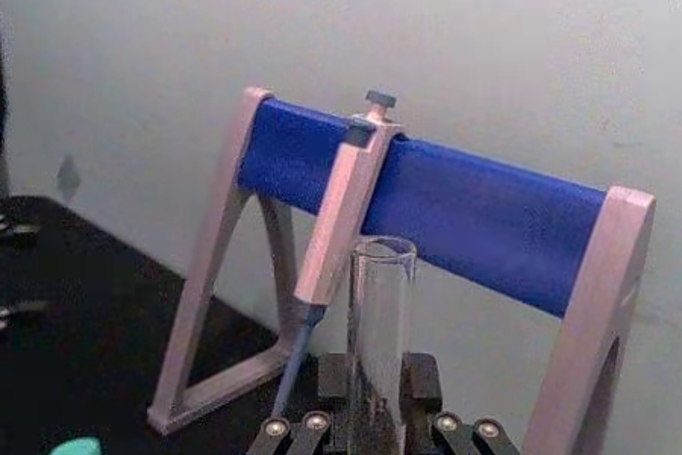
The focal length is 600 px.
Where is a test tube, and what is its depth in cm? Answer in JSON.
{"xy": [381, 264], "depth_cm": 13.5}
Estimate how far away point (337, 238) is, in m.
0.363
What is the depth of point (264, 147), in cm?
44.1
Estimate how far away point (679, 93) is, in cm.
36.8
